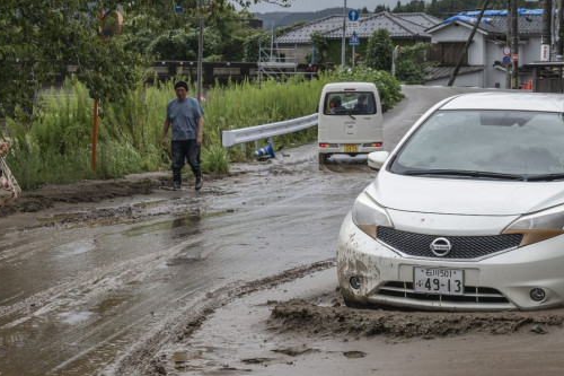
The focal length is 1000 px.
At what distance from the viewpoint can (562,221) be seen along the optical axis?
7.10 m

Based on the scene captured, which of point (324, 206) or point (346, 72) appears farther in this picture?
point (346, 72)

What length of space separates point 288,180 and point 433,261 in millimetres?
14574

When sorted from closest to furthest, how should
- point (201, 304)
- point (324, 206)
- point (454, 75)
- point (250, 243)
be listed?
point (201, 304) → point (250, 243) → point (324, 206) → point (454, 75)

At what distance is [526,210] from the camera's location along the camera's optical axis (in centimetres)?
712

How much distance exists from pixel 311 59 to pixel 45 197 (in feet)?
206

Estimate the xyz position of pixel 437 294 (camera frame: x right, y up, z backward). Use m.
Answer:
(1.09, -0.75, -7.07)

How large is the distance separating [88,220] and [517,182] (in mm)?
7902

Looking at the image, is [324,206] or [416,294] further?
[324,206]

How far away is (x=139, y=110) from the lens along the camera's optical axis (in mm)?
23032

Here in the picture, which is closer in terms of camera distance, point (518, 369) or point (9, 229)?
point (518, 369)

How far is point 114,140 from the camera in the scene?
72.4ft

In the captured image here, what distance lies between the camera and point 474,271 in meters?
6.94

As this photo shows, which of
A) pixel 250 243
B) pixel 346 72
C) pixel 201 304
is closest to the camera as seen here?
pixel 201 304

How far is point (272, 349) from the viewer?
6665mm

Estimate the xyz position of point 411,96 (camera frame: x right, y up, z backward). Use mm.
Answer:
(6684, 4728, -51694)

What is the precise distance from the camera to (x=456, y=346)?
6.32 metres

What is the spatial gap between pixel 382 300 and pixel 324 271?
271 centimetres

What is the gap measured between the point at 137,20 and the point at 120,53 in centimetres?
144

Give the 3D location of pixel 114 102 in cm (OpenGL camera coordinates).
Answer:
(-283, 145, -1698)

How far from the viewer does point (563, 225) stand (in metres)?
7.10

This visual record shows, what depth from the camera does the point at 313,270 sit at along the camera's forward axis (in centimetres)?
1002

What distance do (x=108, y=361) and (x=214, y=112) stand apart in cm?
2326
